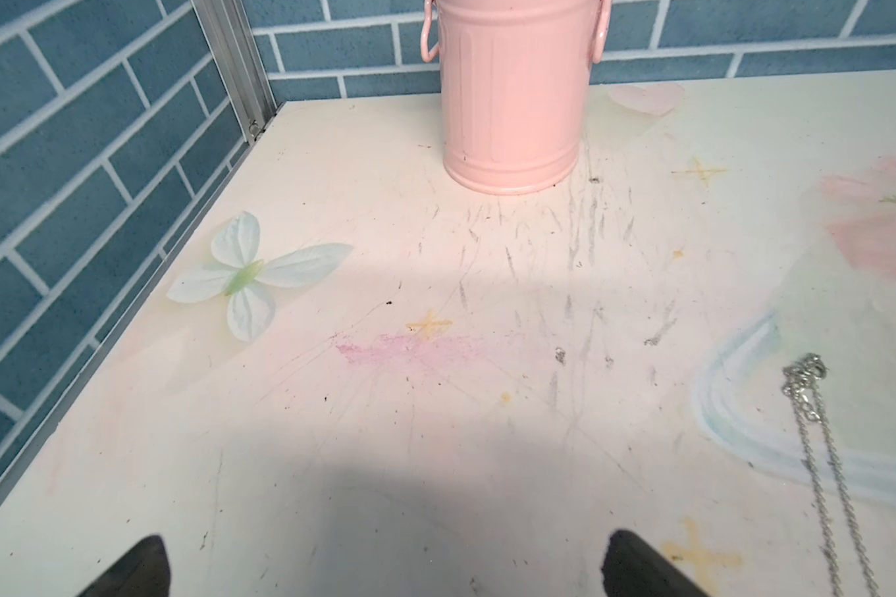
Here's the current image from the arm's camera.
After going 0.09 m forward, am I still short of the pink cup? Answer: yes
How far should the hand move laterally to line up with the pink cup? Answer: right: 0.069 m
State the up/down offset of the pink cup from the gripper's pointing line in the end effector's frame. Answer: up: 0.090 m
